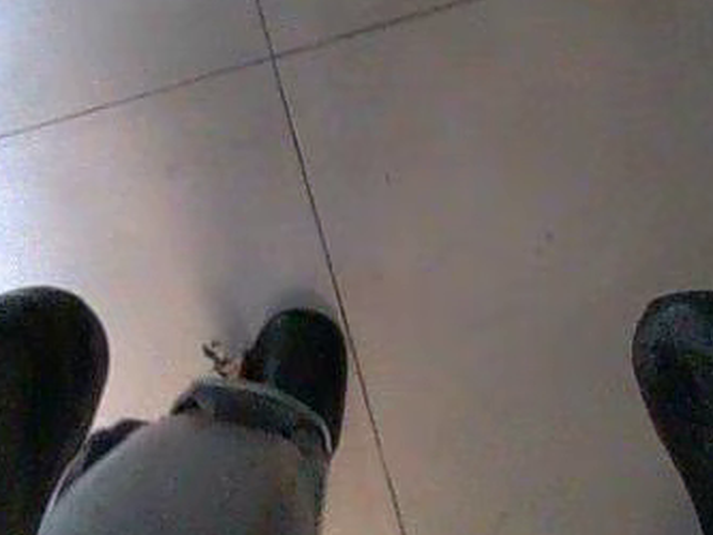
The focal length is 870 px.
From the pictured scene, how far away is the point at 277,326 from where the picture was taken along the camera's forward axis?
598mm

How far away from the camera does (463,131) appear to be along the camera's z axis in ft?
1.994

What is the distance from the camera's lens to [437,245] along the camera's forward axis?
61.4 centimetres

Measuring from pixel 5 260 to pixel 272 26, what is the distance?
0.259 m

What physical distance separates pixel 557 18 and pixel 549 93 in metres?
0.053

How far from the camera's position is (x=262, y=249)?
2.021ft

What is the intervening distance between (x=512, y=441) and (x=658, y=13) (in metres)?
0.318

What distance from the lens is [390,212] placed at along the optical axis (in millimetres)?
613

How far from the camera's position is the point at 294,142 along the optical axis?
610 mm

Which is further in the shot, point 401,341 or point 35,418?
point 401,341

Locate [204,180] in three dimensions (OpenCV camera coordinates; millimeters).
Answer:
(-109, -62, 613)

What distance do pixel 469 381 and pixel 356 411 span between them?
83mm

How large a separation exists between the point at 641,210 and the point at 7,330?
1.918ft

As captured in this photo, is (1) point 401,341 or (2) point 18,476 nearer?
(2) point 18,476

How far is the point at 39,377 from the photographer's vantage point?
0.085 m

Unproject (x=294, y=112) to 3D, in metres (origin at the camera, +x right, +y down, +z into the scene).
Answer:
(-0.044, -0.110, 0.608)

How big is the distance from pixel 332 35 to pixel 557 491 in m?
0.359

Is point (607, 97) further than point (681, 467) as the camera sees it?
Yes

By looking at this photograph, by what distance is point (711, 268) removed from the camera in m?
0.619

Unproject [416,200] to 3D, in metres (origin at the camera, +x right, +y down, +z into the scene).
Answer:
(0.042, -0.048, 0.612)

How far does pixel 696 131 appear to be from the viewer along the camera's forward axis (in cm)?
61.3
